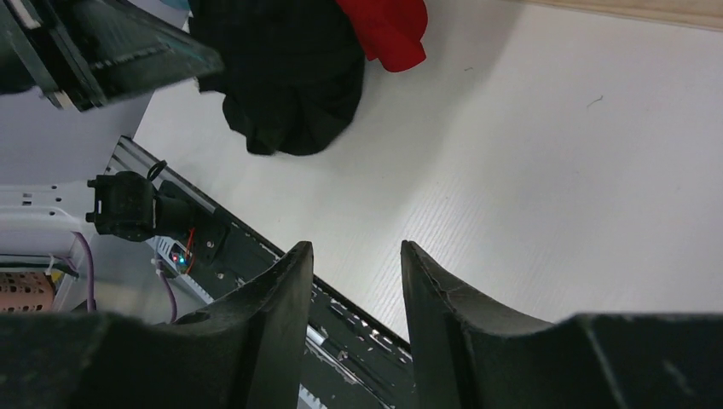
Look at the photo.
The surface at (101, 245) is how far from the camera?
1: 73 centimeters
2: 213 centimeters
3: 125 centimeters
4: 363 centimeters
1
Let me know whether the surface at (670, 54) is farther from the camera than 60 centimeters.
1: Yes
2: No
2
From the camera, how far is the surface at (193, 164)?
1: 136 centimeters
2: 64 centimeters
3: 94 centimeters
2
